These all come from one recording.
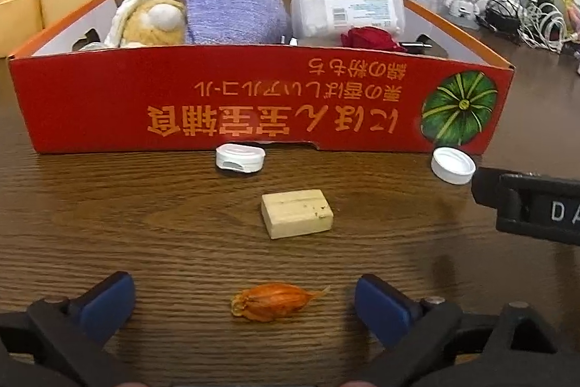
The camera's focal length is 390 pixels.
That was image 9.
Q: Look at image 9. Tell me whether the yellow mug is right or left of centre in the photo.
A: left
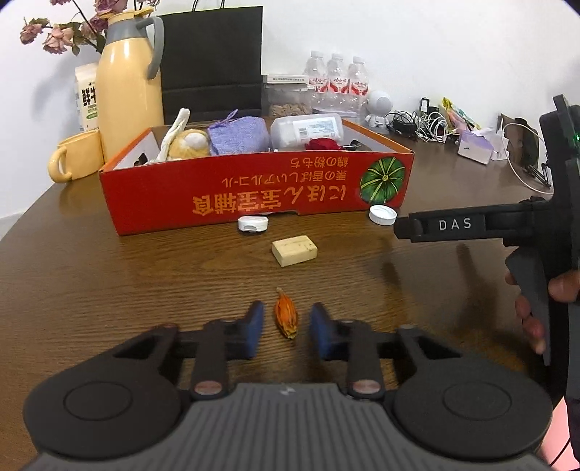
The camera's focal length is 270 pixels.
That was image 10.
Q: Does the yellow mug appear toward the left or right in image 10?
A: left
